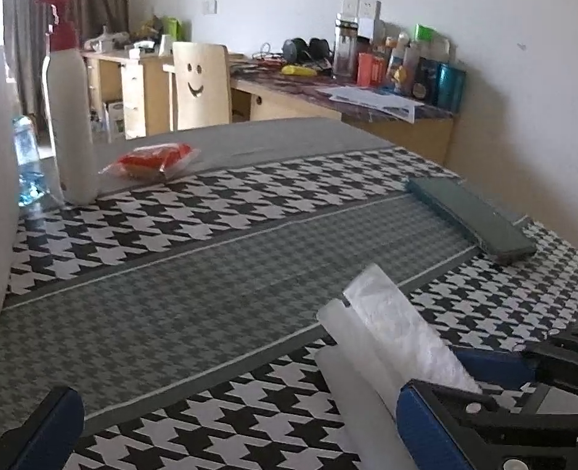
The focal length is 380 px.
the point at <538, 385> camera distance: 19.7 cm
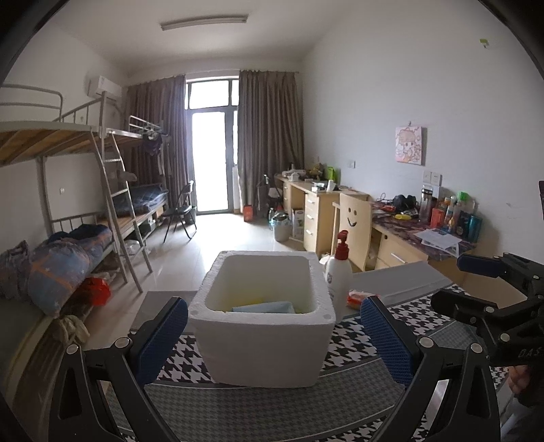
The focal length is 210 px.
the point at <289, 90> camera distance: 315.7 cm
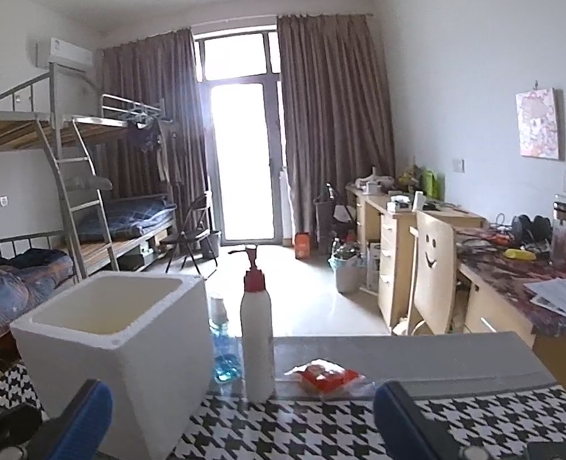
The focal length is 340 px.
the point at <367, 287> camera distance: 261.3 cm
